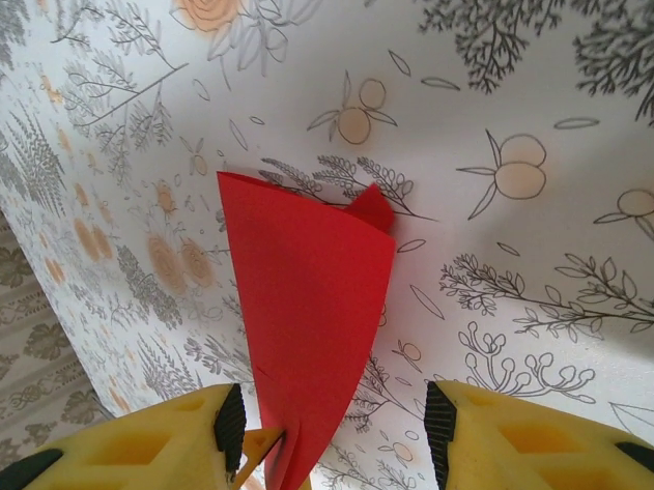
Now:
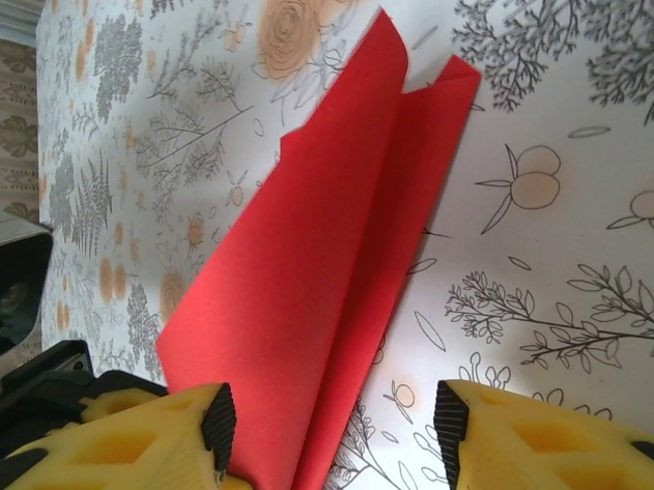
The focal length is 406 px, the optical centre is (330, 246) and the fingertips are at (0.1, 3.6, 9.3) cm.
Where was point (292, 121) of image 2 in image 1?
[239, 86]
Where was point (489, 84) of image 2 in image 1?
[462, 58]
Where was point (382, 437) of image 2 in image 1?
[397, 381]
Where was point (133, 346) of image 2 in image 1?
[139, 300]
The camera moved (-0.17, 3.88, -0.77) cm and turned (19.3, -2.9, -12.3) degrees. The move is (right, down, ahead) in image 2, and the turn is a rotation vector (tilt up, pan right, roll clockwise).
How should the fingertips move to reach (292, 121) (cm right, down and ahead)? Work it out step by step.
Match in image 1: (239, 86)
Lens distortion: small
Without the rotation = (239, 86) rotated by (-19.3, 2.9, 12.3) degrees = (285, 218)
Shift in y = 218 - 121 = 97 px
Pixels from centre = 218 - 246 = -28 px
Depth = (focal length * move down - pixels from centre * move ahead) / shift = (406 * 3.88 - (-28) * (-0.77)) / 97 = (1575.28 - 21.56) / 97 = 1553.72 / 97 = 16.0 cm
Right of the camera = (x - centre x) * depth / focal length = (292 - 330) * 16.0 / 406 = -1.5 cm
Down from the camera = (y - centre y) * depth / focal length = (121 - 246) * 16.0 / 406 = -4.9 cm
From the fingertips = (right, down, depth) - fingertips = (-1.5, -4.9, 16.0) - (0.1, 3.6, 9.3) = (-1.6, -8.5, 6.7) cm
Between the fingers? no
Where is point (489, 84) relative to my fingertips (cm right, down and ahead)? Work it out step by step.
Match in image 1: (462, 58)
Lens distortion: small
Without the rotation = (462, 58) rotated by (-19.3, 2.9, 12.3) degrees = (495, 235)
Shift in y = 235 - 84 = 151 px
Pixels from centre = 235 - 246 = -11 px
Depth = (focal length * move down - pixels from centre * move ahead) / shift = (406 * 3.88 - (-11) * (-0.77)) / 151 = (1575.28 - 8.47) / 151 = 1566.81 / 151 = 10.4 cm
Right of the camera = (x - centre x) * depth / focal length = (489 - 330) * 10.4 / 406 = 4.1 cm
Down from the camera = (y - centre y) * depth / focal length = (84 - 246) * 10.4 / 406 = -4.1 cm
From the fingertips = (right, down, depth) - fingertips = (4.1, -4.1, 10.4) - (0.1, 3.6, 9.3) = (4.0, -7.7, 1.1) cm
Between the fingers? no
